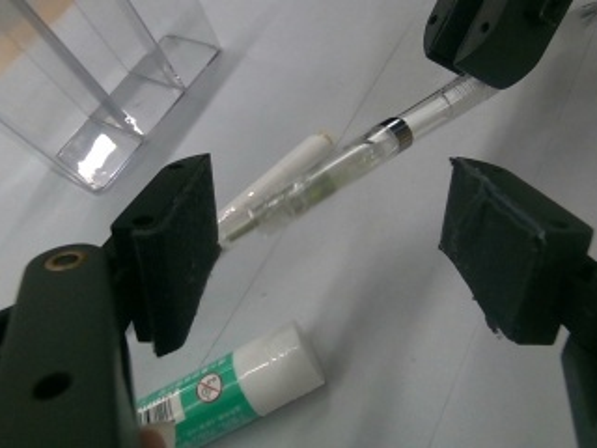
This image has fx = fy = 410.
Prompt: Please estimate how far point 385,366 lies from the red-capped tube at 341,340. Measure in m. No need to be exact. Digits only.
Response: not in the image

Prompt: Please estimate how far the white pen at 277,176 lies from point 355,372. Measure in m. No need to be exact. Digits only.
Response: 0.09

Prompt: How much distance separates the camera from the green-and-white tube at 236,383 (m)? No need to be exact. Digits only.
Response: 0.14

